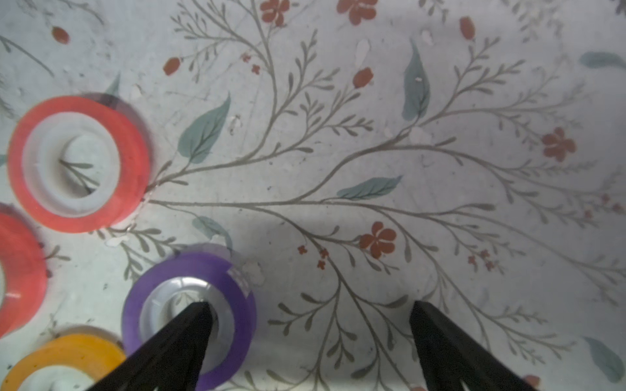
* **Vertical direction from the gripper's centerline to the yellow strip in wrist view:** Down
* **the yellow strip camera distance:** 96 mm
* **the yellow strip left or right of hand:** Left
